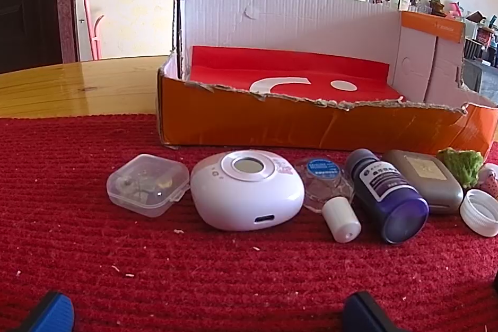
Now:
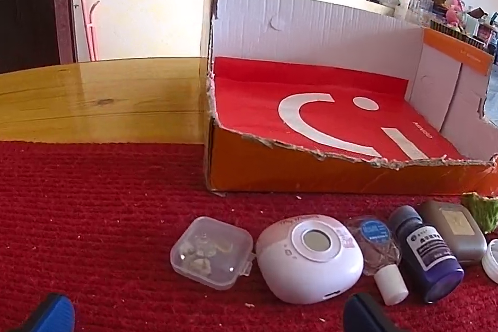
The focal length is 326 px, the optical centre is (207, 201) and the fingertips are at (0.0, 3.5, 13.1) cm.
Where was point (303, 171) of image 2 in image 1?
[249, 117]
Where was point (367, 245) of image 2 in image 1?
[312, 180]
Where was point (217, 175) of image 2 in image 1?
[168, 127]
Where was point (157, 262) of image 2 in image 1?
[99, 197]
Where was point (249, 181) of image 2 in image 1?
[198, 131]
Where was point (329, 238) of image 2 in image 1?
[263, 164]
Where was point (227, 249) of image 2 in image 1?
[166, 184]
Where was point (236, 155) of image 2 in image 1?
[182, 103]
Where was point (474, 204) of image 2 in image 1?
[449, 157]
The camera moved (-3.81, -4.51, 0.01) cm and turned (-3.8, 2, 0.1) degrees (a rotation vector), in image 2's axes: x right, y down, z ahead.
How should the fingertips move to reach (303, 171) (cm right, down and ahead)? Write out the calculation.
Match in image 1: (249, 117)
Lens distortion: small
Corrected for the turn = (249, 117) rotated by (3.8, -2, -0.1) degrees = (238, 94)
Shift in y = 94 - 171 = -77 px
Pixels from centre = 94 - 201 = -107 px
Depth = (focal length * move down - pixels from centre * move ahead) / shift = (326 * (-4.51) - (-107) * 0.01) / (-77) = (-1470.26 - (-1.07)) / (-77) = -1469.19 / (-77) = 19.1 cm
Right of the camera ~ 5.8 cm
Down from the camera ~ -1.9 cm
From the fingertips = (right, down, depth) - fingertips = (5.8, -1.9, 19.1) - (0.0, 3.5, 13.1) = (5.8, -5.4, 6.0) cm
Would closing now pinch that exact spot? no
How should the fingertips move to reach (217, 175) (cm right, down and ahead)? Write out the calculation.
Match in image 1: (168, 127)
Lens distortion: small
Corrected for the turn = (168, 127) rotated by (3.8, -2, -0.1) degrees = (155, 104)
Shift in y = 104 - 175 = -71 px
Pixels from centre = 104 - 201 = -97 px
Depth = (focal length * move down - pixels from centre * move ahead) / shift = (326 * (-4.51) - (-97) * 0.01) / (-71) = (-1470.26 - (-0.97)) / (-71) = -1469.29 / (-71) = 20.7 cm
Right of the camera = (x - centre x) * depth / focal length = (217 - 207) * 20.7 / 326 = 0.6 cm
Down from the camera = (y - centre y) * depth / focal length = (175 - 201) * 20.7 / 326 = -1.7 cm
From the fingertips = (right, down, depth) - fingertips = (0.6, -1.7, 20.7) - (0.0, 3.5, 13.1) = (0.6, -5.2, 7.6) cm
Would closing now pinch that exact spot? no
